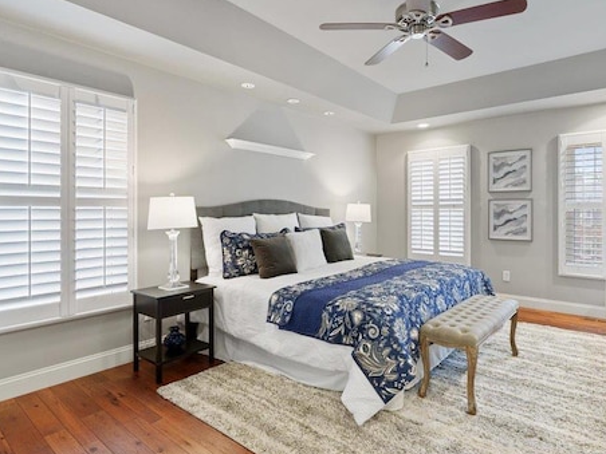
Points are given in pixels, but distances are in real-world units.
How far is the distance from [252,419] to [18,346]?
5.95ft

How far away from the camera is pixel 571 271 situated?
446 centimetres

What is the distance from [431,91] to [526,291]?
2985mm

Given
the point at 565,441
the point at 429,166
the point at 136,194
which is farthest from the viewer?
the point at 429,166

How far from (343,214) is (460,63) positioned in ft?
8.80

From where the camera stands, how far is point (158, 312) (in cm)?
302

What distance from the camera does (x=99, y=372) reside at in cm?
331

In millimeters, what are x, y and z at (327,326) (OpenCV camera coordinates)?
(181, 672, 2608)

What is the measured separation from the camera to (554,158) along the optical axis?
179 inches

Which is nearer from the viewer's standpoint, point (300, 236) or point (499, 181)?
point (300, 236)

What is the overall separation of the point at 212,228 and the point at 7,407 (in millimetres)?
1908

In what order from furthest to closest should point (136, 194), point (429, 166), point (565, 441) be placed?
point (429, 166) → point (136, 194) → point (565, 441)

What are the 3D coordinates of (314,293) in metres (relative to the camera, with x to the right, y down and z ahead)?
(0.10, 0.50, 2.86)

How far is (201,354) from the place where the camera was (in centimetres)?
366

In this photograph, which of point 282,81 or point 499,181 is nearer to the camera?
point 282,81

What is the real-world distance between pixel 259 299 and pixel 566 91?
398 centimetres

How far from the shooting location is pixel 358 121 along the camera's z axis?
17.6 ft

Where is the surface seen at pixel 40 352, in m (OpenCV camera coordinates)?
(-1.92, 0.93, 3.07)

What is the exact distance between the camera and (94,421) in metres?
2.60

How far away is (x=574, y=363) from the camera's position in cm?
303

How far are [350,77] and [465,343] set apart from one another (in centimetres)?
327

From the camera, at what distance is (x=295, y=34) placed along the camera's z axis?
11.3 feet

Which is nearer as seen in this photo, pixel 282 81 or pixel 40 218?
pixel 40 218
